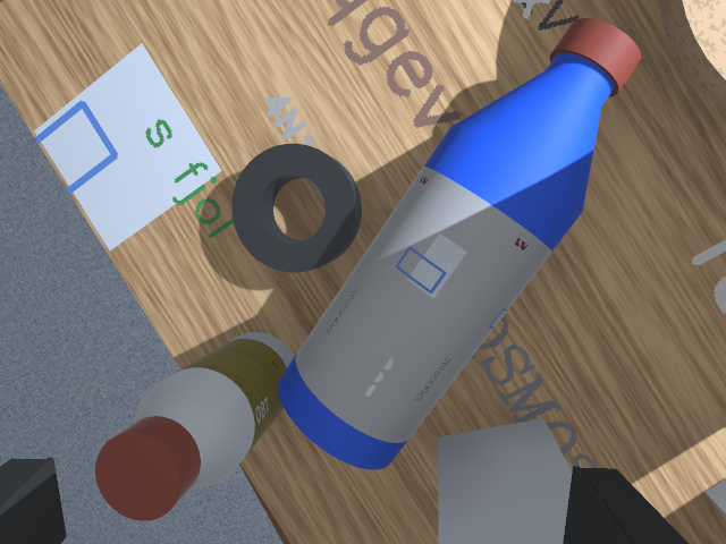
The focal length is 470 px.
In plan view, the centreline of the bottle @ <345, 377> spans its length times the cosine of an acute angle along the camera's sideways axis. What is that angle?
56 degrees
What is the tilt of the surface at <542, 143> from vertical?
64 degrees
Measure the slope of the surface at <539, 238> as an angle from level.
41 degrees
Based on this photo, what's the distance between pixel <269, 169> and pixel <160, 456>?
0.13 metres
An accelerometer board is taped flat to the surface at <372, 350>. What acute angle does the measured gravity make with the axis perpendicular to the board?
11 degrees
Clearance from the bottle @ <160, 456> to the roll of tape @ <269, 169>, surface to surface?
0.04 metres
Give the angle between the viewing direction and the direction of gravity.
11 degrees
